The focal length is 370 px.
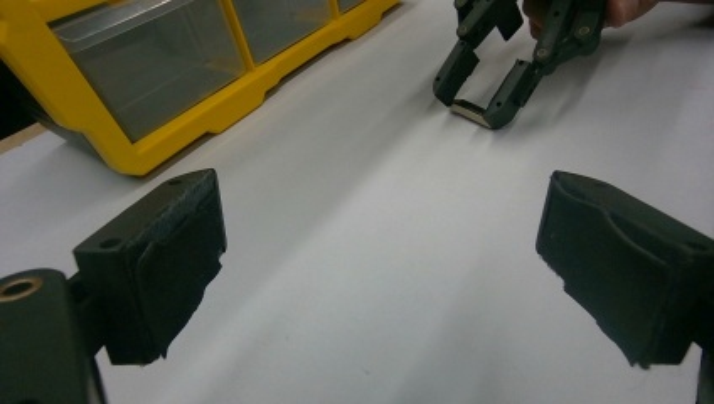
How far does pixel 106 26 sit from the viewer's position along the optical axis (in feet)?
0.695

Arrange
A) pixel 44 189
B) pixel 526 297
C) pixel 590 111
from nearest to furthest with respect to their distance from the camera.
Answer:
pixel 526 297
pixel 590 111
pixel 44 189

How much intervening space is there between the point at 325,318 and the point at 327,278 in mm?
22

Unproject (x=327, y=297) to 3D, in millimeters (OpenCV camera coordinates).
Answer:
(-14, 45, 173)

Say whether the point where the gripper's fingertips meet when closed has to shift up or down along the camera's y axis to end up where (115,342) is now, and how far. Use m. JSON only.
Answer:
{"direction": "down", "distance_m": 0.032}

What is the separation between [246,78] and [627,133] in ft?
0.915

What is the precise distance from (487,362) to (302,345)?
76 millimetres

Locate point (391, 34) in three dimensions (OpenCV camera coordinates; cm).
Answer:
(3.7, -18.0, 39.2)

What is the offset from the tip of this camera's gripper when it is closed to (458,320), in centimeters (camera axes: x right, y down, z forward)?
(3.9, 5.5, 4.8)

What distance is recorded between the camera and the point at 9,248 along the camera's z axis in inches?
9.05

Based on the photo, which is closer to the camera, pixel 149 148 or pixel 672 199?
pixel 672 199

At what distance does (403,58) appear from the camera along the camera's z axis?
0.345 meters

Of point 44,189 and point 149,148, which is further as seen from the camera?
point 44,189

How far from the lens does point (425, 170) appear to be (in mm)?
227

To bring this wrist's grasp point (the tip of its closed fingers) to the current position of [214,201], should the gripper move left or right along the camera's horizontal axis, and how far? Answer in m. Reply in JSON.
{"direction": "left", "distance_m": 0.042}

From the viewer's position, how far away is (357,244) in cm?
19.3

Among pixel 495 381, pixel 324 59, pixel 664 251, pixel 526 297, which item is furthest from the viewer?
pixel 324 59

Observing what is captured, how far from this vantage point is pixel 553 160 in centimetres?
21.8

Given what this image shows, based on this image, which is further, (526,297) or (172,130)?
(172,130)

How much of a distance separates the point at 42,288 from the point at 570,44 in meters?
0.265

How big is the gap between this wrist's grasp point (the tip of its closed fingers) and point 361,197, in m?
0.111

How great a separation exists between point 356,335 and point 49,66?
0.703 ft

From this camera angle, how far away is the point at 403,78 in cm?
31.7

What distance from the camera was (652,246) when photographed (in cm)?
6.3

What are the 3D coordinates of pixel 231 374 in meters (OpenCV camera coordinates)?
(-0.053, 0.072, 0.152)

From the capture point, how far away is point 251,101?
0.309 metres

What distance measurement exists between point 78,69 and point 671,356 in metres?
0.278
